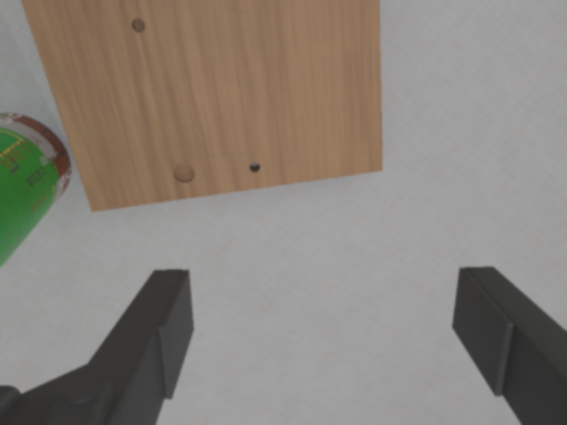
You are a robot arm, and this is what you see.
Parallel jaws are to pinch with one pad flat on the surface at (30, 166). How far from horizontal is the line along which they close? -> 0 deg
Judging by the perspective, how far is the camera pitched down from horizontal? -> 64 deg
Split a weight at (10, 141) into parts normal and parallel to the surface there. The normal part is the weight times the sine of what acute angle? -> 0 deg
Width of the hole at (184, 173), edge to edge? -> 0.01 m
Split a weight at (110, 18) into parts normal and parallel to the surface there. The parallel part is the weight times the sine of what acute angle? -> 0 deg
